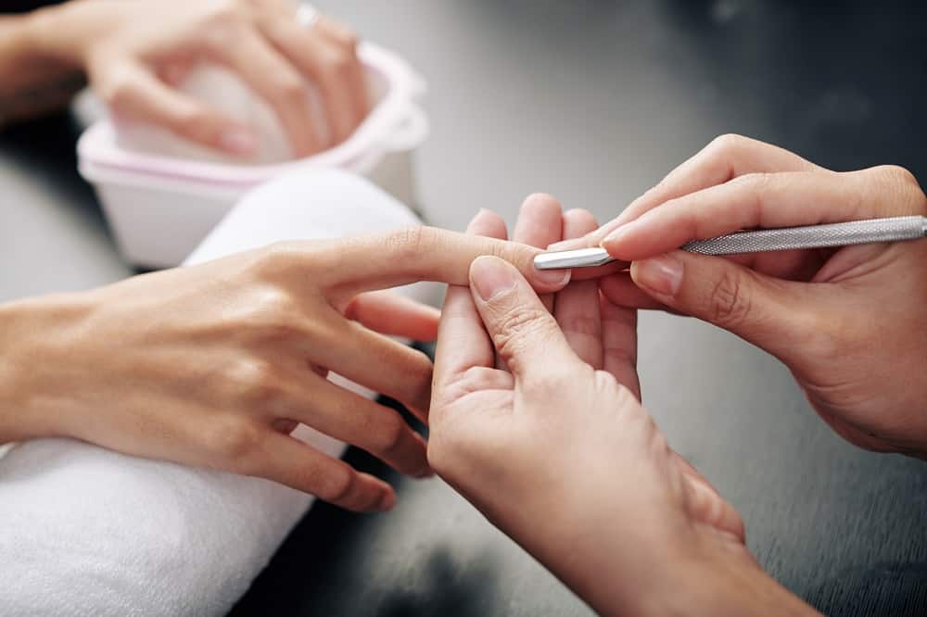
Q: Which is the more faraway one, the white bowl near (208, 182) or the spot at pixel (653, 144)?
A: spot at pixel (653, 144)
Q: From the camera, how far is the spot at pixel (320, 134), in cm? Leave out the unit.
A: 52.4
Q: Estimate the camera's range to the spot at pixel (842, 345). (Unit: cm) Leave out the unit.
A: 36.4
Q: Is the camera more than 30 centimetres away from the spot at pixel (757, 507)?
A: yes
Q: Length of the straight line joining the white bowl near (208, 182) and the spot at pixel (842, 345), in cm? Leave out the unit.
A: 26.6
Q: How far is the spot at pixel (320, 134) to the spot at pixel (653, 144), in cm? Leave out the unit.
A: 16.7
